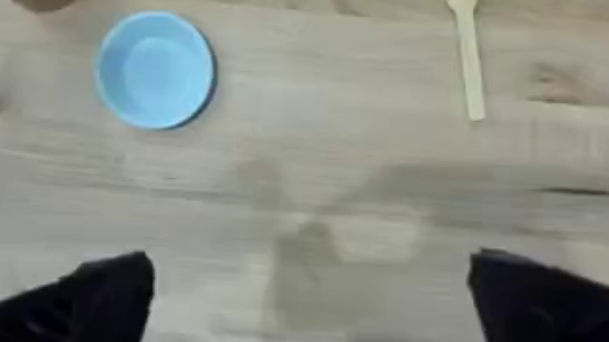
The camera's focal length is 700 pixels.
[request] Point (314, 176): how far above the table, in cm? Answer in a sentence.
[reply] It's 0.0 cm up.
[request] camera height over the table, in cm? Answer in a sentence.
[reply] It's 48.3 cm up.
